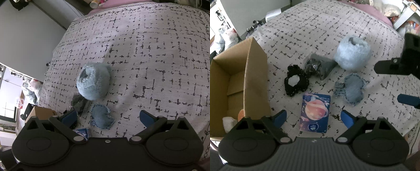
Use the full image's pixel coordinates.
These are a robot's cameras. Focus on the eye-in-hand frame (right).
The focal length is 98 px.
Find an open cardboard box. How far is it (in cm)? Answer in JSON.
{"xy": [252, 73], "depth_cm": 14.3}
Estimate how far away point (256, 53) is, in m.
0.169
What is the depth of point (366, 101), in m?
0.196
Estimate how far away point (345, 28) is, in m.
0.290
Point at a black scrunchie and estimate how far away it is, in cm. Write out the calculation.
Location: (296, 81)
Edge pixels: (284, 83), (306, 74)
Size in the image = √((306 - 284)² + (83 - 74)²) = 24 px
Real size ≈ 5.4 cm
Distance = focal length · real size / size in the image = 98 · 5.4 / 24 = 22.1 cm
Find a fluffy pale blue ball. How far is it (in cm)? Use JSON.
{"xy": [353, 54], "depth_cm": 17.7}
